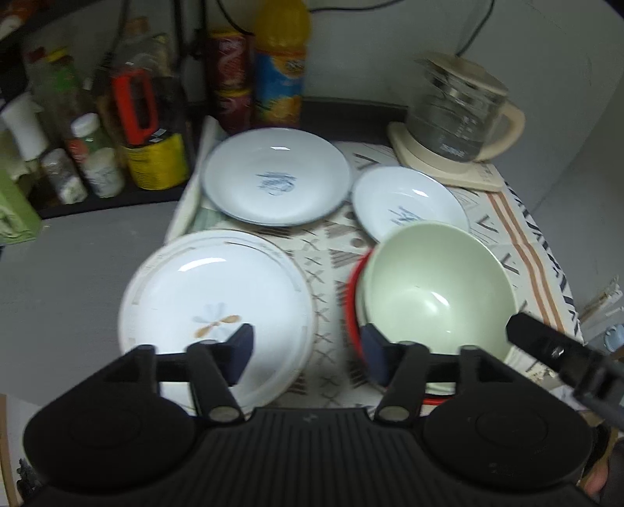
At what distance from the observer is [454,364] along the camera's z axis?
0.278 feet

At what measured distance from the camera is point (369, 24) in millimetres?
369

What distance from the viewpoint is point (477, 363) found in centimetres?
8.0

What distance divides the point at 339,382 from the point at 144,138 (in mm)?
358

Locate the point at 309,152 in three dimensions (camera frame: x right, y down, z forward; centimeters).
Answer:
(-0.1, -16.6, 42.4)

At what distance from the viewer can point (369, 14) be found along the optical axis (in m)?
0.351

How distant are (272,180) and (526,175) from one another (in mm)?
852

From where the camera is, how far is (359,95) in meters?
0.498

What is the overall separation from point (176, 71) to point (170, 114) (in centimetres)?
6.4

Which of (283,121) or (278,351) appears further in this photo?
(283,121)

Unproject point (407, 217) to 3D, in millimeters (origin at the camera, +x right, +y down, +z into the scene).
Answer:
(140, -63, 399)

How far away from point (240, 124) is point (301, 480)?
1.629 ft

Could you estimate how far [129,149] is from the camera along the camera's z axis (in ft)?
0.978

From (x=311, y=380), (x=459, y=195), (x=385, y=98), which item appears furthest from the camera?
(x=385, y=98)

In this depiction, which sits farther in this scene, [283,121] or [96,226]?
[283,121]

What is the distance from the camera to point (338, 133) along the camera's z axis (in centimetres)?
48.7

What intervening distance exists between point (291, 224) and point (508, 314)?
0.833ft

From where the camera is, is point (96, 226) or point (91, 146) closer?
point (91, 146)

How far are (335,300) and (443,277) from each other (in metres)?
0.122

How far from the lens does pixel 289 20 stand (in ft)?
0.964

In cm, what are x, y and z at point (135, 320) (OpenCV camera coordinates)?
(-17.9, 6.2, 25.4)

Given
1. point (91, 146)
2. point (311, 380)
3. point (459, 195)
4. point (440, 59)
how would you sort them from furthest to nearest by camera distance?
point (459, 195)
point (440, 59)
point (91, 146)
point (311, 380)

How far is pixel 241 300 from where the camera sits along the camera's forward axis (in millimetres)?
298
